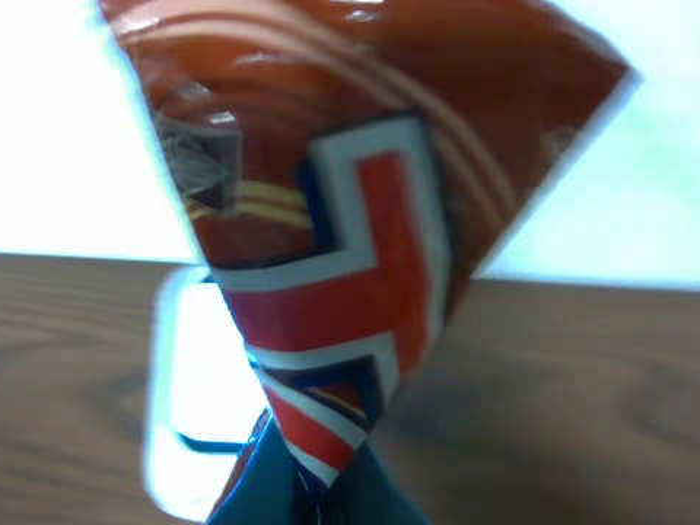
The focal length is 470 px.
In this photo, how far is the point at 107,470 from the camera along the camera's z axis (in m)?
0.26

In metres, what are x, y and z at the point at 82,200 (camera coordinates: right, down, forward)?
(-0.199, -0.046, 0.333)

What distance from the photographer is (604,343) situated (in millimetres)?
331

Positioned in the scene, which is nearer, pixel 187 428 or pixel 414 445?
pixel 187 428

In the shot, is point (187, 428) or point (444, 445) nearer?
point (187, 428)

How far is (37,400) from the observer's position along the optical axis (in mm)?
275

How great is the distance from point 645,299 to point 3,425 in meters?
0.43

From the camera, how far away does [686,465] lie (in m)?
0.29

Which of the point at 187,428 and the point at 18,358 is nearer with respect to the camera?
the point at 187,428

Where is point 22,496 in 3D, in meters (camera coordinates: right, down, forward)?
(-0.183, 0.131, 0.246)

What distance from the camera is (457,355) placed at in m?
0.32

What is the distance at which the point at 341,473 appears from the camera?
63mm

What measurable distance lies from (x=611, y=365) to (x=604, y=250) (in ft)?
0.27

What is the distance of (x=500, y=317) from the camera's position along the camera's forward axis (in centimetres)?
33.6

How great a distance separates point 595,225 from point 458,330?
0.13 meters

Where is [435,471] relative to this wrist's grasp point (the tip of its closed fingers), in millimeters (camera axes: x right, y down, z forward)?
(58, 85, 181)

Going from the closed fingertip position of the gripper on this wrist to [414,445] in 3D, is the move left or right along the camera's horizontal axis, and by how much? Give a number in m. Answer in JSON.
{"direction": "right", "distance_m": 0.047}

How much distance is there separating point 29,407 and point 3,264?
0.12 metres

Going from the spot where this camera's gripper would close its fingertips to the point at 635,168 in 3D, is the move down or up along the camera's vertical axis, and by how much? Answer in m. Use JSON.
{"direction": "up", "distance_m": 0.101}

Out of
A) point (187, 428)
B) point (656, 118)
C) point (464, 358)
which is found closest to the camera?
point (187, 428)

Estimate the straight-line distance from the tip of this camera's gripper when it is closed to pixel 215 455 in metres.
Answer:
0.13

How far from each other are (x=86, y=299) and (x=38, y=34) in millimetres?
206

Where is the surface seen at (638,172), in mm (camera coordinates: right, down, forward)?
(202, -63, 354)

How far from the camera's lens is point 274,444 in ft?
0.23

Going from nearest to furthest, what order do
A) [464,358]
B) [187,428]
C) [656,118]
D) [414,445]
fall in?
[187,428] < [414,445] < [464,358] < [656,118]

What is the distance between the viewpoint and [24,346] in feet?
0.96

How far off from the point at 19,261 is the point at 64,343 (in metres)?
0.08
